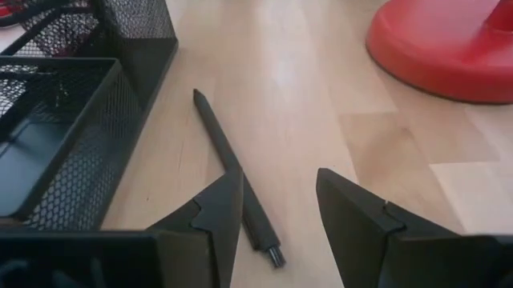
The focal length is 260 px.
Relative to where the hand is now, is the red desk lamp @ (441, 40) left or right? Answer: right
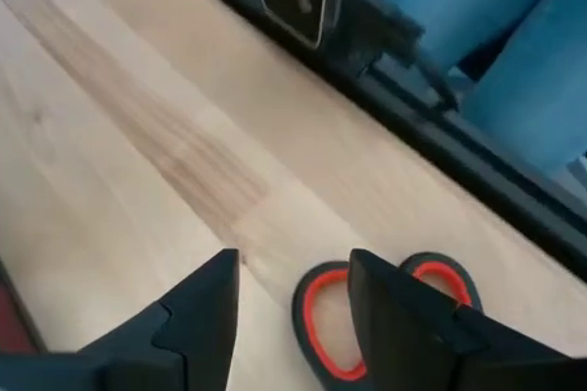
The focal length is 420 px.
Relative to where the hand is now, is the scissors left or right? Answer: right
